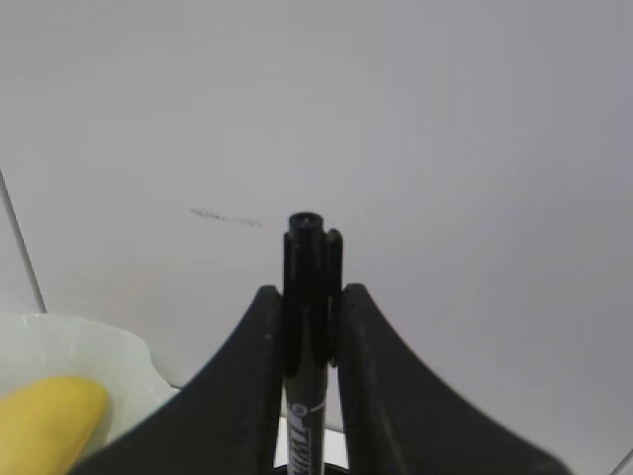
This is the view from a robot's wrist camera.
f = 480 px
> is the spot at <527, 204> nearer to camera compared to the spot at <112, 179>
Return a boolean.
True
> How far does the camera sit from the spot at <566, 310> in mm?
252 mm or so.
> So which is further, the spot at <224, 405> or the spot at <619, 217>?
The spot at <619, 217> lies farther out.
> So which is further, the spot at <519, 296> or the spot at <265, 62>?
That would be the spot at <519, 296>.
